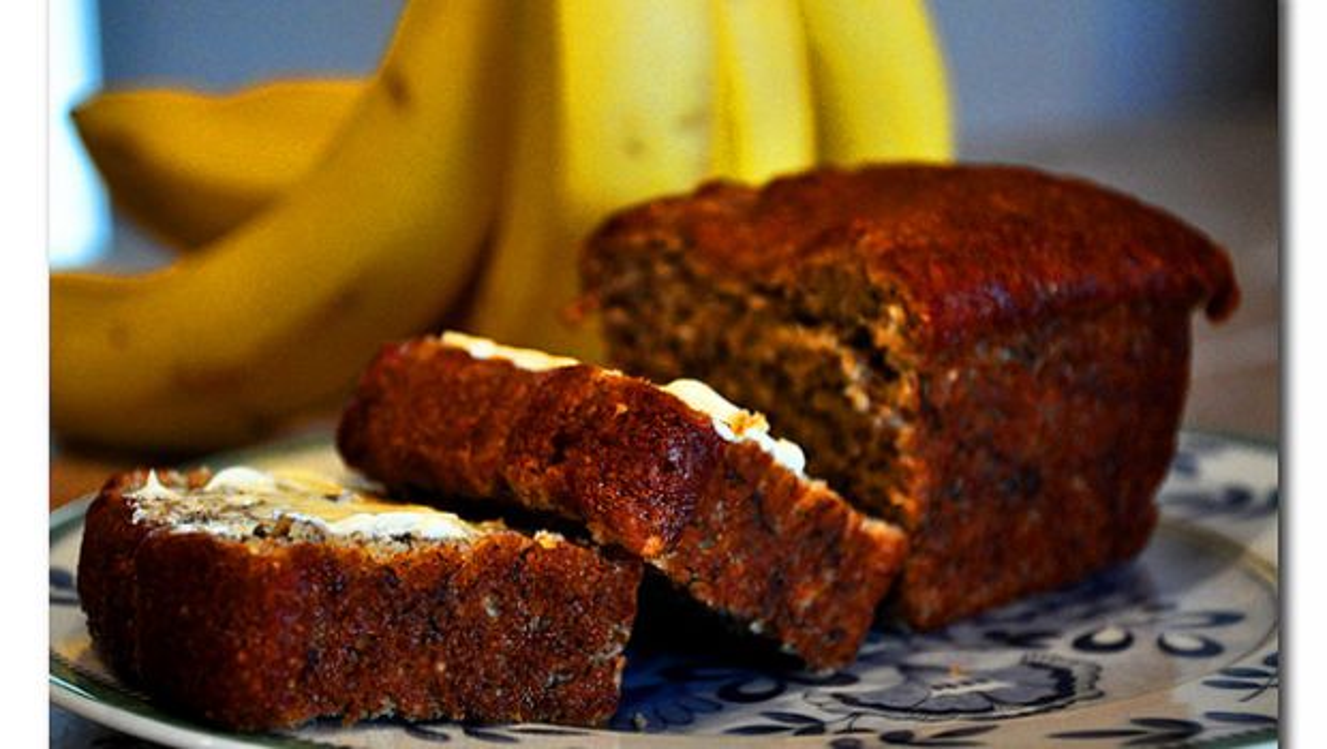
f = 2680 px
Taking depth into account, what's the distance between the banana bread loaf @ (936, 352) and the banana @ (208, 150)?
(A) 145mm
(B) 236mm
(B)
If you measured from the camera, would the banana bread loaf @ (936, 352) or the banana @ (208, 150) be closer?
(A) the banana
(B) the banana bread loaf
(B)
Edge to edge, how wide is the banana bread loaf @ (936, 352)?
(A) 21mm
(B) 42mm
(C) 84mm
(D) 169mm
(C)
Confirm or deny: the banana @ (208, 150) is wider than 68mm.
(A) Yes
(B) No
(B)
